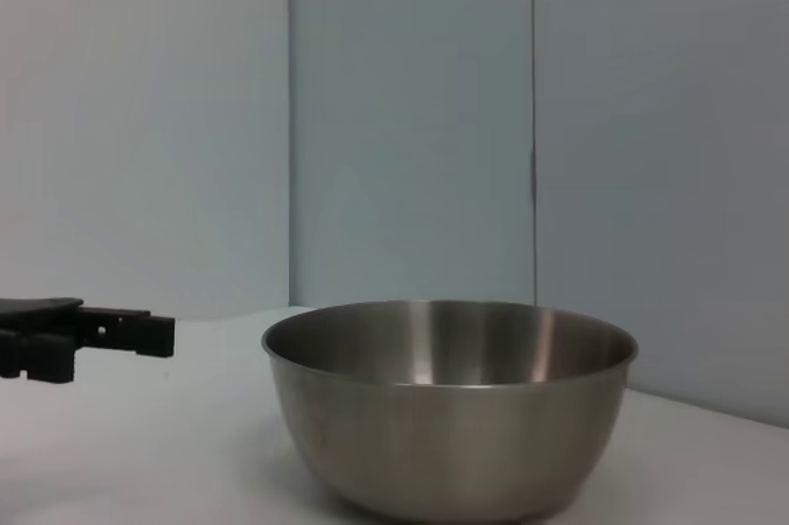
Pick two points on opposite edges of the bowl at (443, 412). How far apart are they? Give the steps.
Physical size ~ 17.6 cm
Edges: (282, 411), (617, 411)
Apparent size = 617 - 282 = 335 px
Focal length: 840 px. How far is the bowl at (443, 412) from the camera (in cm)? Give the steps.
Depth = focal length * physical size / apparent size = 840 * 17.6 / 335 = 44.1 cm
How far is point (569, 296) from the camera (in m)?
0.757
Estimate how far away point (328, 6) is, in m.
1.008
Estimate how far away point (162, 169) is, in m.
0.962
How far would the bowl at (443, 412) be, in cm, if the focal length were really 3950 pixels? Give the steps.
Depth = focal length * physical size / apparent size = 3950 * 17.6 / 335 = 207.5 cm
